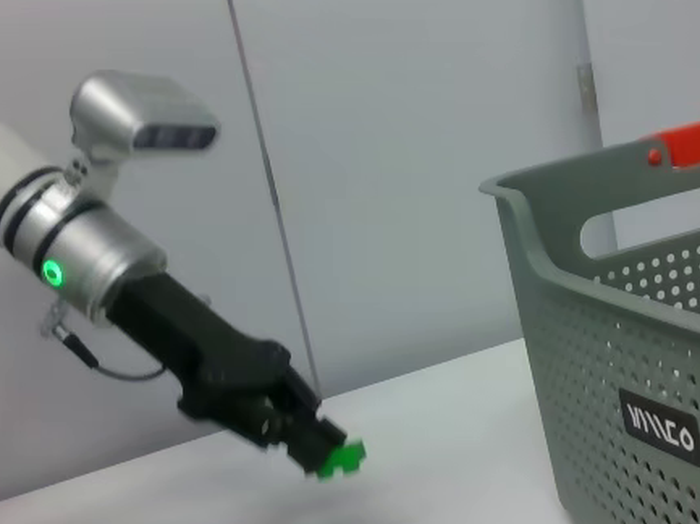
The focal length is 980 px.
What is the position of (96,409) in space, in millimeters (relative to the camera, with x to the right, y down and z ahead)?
(-215, 126, 839)

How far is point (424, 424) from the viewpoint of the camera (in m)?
0.750

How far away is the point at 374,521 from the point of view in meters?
0.618

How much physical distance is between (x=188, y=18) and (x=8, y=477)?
408mm

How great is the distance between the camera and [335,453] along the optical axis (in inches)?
22.07

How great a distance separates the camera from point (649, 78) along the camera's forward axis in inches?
31.44

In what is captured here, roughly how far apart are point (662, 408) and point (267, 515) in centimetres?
33.3

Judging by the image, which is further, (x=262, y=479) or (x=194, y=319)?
(x=262, y=479)

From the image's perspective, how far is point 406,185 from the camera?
2.883ft

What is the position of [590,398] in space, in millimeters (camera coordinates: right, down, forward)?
(115, 65, 469)

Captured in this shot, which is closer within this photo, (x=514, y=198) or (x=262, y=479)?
(x=514, y=198)

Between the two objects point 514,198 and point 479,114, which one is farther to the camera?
point 479,114

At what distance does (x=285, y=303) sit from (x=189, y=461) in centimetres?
16.9

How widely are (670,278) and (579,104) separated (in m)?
0.338

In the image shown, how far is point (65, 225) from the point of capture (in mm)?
581

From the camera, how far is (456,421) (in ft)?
2.442

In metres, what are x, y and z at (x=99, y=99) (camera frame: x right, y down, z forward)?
(-0.138, -0.090, 0.544)

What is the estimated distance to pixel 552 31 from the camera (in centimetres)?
87.8

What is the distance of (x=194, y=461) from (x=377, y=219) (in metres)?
0.266

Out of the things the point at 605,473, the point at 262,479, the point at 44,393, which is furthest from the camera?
the point at 44,393

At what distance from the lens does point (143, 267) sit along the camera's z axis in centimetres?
57.9

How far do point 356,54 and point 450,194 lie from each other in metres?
0.153

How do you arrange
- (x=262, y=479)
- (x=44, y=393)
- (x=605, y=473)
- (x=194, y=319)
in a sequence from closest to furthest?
1. (x=605, y=473)
2. (x=194, y=319)
3. (x=262, y=479)
4. (x=44, y=393)
